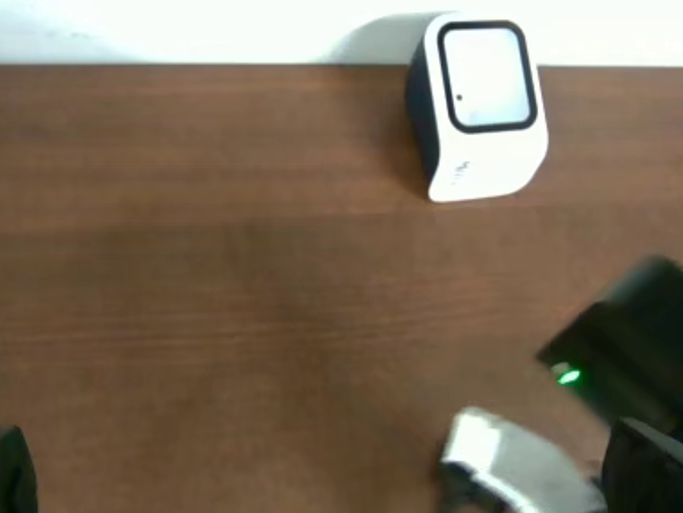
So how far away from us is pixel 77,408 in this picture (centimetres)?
37.1 cm
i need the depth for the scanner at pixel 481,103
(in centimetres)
44.4 cm
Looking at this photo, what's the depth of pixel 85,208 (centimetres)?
42.6 cm
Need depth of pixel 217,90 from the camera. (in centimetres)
49.1 cm
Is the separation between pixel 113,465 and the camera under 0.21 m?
no
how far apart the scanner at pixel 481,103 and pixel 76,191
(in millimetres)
314 mm
